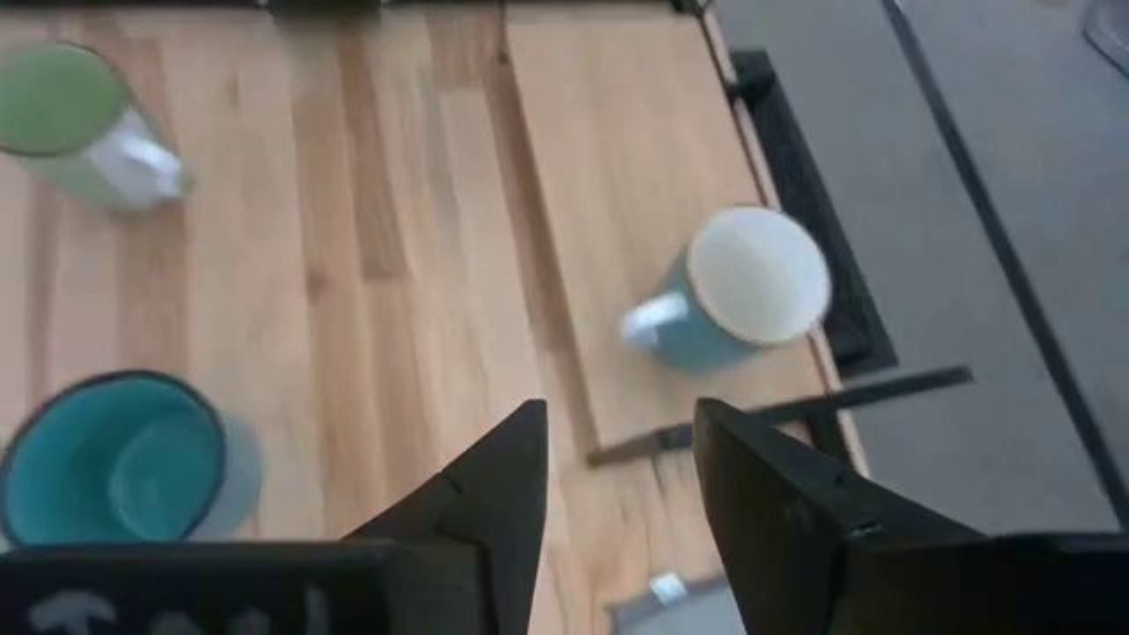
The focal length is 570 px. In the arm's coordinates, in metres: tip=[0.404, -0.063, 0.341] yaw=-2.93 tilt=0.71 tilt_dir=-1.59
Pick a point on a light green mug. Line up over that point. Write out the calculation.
Light green mug: pixel (80, 138)
Going straight down, the gripper lands at: (493, 489)
Error right in the image ≈ -0.282 m
Error up in the image ≈ 0.210 m
Image right, in the arm's axes = (cos(yaw), sin(yaw)) = (cos(-2.93), sin(-2.93)) = (-0.978, -0.210)
Image up, in the arm's axes = (-sin(yaw), cos(yaw)) = (0.210, -0.978)
Move = error right × image right + error up × image up = -0.282 × (-0.978, -0.210) + 0.210 × (0.210, -0.978) = (0.320, -0.146) m
Goal = tip + move = (0.404, -0.063) + (0.320, -0.146) = (0.724, -0.209) m
Distance to move = √(0.320² + (-0.146)²) = 0.352 m
Lined up to begin with (within 0.02 m)? 0.352 ≥ 0.02, so no
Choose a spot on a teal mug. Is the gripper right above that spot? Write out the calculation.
Teal mug: pixel (743, 297)
Going straight down, the gripper lands at: (493, 489)
Error right in the image ≈ 0.140 m
Error up in the image ≈ 0.112 m
Image right, in the arm's axes = (cos(yaw), sin(yaw)) = (cos(-2.93), sin(-2.93)) = (-0.978, -0.210)
Image up, in the arm's axes = (-sin(yaw), cos(yaw)) = (0.210, -0.978)
Move = error right × image right + error up × image up = 0.140 × (-0.978, -0.210) + 0.112 × (0.210, -0.978) = (-0.113, -0.139) m
Goal = tip + move = (0.404, -0.063) + (-0.113, -0.139) = (0.291, -0.202) m
Distance to move = √((-0.113)² + (-0.139)²) = 0.179 m
Lined up (within 0.02 m)? 0.179 ≥ 0.02, so no
